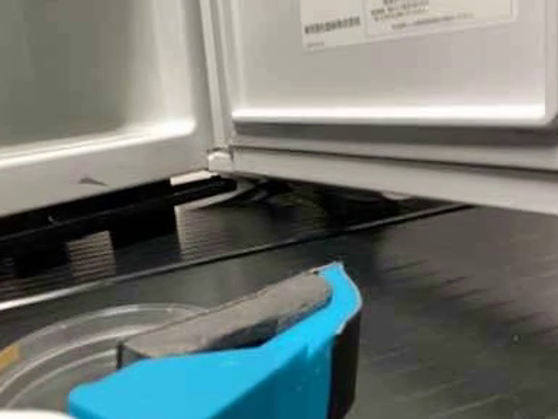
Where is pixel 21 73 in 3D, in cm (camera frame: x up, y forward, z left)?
(14.5, 68.5, 27.5)

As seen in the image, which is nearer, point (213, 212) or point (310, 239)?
point (310, 239)

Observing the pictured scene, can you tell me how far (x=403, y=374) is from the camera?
0.798ft

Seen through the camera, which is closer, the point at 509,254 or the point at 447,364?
the point at 447,364

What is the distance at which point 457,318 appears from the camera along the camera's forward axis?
0.945ft

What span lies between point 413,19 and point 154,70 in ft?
0.881

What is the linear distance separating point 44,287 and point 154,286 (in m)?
0.070

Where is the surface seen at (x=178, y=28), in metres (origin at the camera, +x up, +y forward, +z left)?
(0.140, 0.498, 0.077)

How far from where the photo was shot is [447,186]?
328mm

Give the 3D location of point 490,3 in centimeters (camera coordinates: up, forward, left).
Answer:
(8.9, 28.8, -9.2)

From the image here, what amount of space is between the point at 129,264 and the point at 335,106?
0.532 ft

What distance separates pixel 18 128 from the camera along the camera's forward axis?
0.689 m

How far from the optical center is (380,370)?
24.7cm

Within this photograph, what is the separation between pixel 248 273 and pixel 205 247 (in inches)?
2.76

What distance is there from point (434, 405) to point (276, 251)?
0.198m

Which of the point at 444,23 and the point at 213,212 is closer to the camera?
the point at 444,23

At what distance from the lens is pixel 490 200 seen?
0.308 meters

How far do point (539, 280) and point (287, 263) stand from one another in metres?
0.135

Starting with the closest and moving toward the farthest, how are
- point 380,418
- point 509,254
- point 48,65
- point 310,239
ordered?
point 380,418 → point 509,254 → point 310,239 → point 48,65

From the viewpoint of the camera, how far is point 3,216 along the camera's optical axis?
412 millimetres

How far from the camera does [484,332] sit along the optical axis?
0.271 m

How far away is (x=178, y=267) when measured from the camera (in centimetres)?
39.9

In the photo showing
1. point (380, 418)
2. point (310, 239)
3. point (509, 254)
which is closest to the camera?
point (380, 418)
